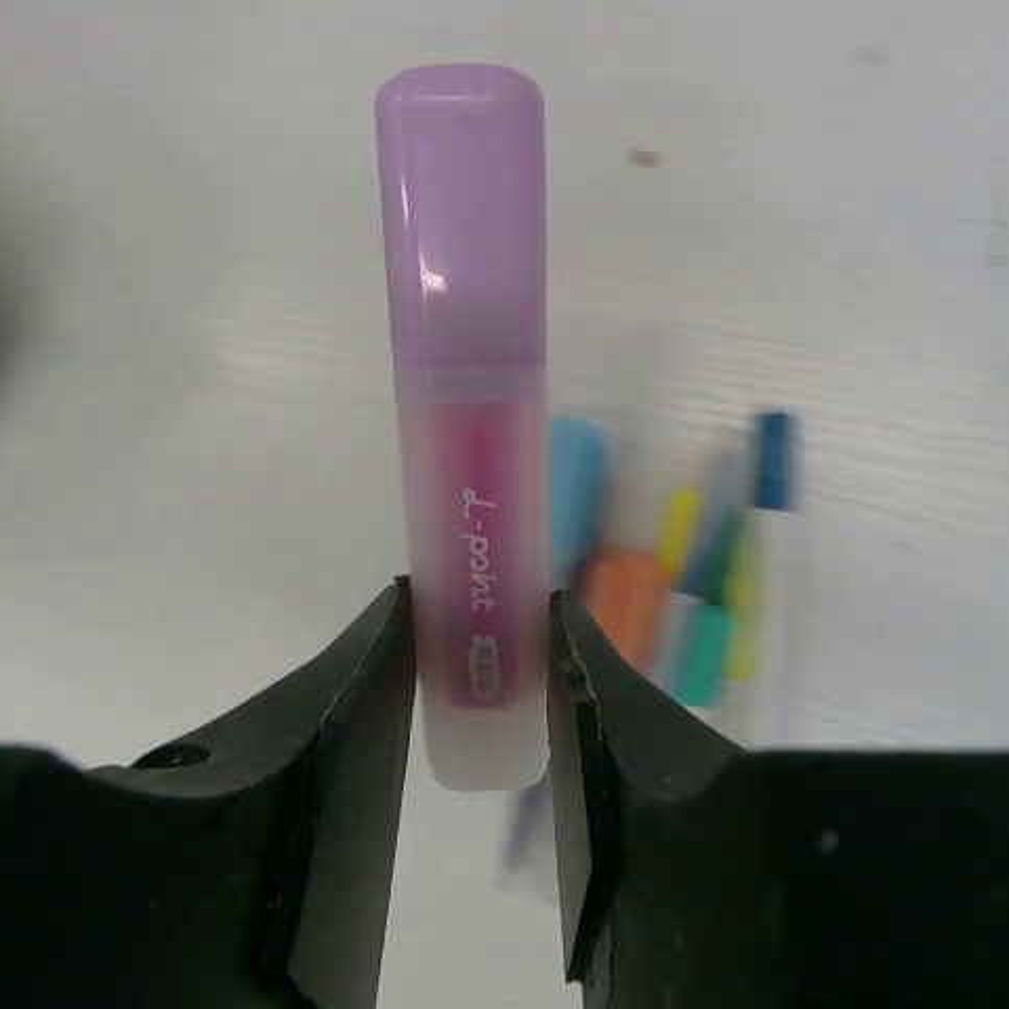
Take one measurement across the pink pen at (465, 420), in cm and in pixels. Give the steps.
Actual size ≈ 12.8 cm
Endpoints: (459, 66), (472, 789)
Size in pixels = sqrt((472 - 459)^2 + (789 - 66)^2) = 723 px
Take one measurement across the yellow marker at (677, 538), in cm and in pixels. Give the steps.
Actual size ≈ 3.1 cm
Endpoints: (667, 580), (690, 488)
Size in pixels = sqrt((690 - 667)^2 + (580 - 488)^2) = 95 px
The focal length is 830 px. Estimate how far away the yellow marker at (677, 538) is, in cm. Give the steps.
Distance = focal length * actual size / size in pixels = 830 * 3.1 / 95 = 27.1 cm
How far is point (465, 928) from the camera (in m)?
0.29
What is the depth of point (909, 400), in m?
0.25
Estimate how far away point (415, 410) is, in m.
0.14
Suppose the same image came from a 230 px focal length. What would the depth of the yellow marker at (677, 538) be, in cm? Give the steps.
Distance = focal length * actual size / size in pixels = 230 * 3.1 / 95 = 7.5 cm
